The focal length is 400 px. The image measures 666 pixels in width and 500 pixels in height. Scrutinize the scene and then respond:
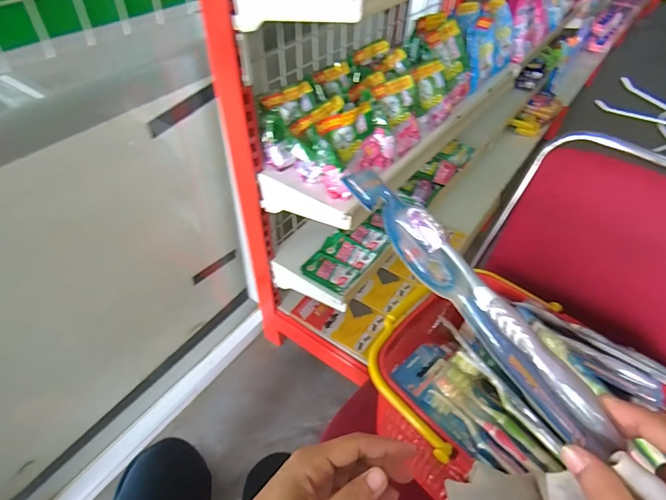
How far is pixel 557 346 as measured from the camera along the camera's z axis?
48.9 cm

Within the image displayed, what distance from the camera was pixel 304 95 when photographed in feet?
2.711

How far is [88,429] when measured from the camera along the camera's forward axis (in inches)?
40.47

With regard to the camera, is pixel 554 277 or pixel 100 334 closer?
pixel 554 277

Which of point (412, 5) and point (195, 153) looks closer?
point (195, 153)

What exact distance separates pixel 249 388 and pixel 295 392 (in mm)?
141

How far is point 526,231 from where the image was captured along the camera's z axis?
66.2cm

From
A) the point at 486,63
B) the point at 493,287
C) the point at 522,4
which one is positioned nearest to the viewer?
the point at 493,287

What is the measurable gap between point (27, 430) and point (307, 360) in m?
0.708

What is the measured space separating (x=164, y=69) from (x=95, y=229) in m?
0.368

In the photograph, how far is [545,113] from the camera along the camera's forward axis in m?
1.903

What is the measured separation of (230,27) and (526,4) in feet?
3.423

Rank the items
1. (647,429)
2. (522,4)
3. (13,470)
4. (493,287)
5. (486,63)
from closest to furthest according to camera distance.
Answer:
1. (647,429)
2. (493,287)
3. (13,470)
4. (486,63)
5. (522,4)

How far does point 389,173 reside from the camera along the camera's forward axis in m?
0.831

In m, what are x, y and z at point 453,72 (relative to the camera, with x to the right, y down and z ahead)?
(0.301, -0.445, 1.005)

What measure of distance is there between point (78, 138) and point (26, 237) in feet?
0.665

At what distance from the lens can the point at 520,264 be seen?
2.218ft

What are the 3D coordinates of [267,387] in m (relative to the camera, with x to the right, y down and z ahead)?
(-0.201, 0.419, 1.224)

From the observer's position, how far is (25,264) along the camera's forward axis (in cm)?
74.9

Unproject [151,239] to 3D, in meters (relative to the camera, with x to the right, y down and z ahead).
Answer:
(-0.457, -0.026, 1.006)

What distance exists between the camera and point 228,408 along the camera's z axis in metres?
1.182

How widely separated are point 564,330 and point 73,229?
35.43 inches

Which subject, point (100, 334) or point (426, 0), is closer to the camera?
point (100, 334)
